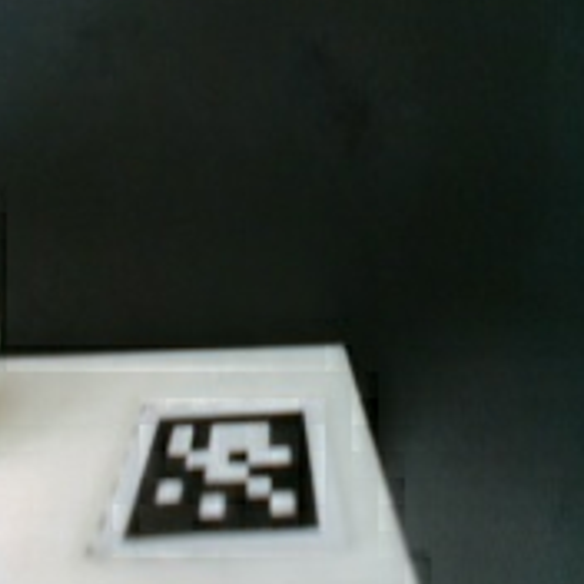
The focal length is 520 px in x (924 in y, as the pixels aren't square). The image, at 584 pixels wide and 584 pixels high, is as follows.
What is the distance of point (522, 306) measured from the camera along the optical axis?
0.311ft

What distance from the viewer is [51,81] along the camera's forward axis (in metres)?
0.09

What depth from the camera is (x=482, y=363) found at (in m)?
0.10

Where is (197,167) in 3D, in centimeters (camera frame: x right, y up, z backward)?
(-1.6, 1.2, -8.9)

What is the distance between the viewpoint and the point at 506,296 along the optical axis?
0.09 meters

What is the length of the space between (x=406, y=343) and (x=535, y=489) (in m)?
0.03

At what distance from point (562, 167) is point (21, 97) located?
0.09m

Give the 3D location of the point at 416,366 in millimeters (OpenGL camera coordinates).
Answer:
(22, -8, -95)

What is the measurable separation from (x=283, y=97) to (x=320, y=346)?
0.083 feet

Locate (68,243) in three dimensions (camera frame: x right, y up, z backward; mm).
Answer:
(-39, 5, -89)

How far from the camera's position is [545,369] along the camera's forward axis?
0.317 ft

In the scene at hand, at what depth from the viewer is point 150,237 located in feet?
0.29

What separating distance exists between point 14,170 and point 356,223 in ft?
0.19

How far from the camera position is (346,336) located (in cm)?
9.4

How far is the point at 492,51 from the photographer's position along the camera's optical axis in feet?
0.29

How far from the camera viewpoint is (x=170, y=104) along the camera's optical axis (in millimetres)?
88

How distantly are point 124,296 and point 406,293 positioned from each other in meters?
0.05
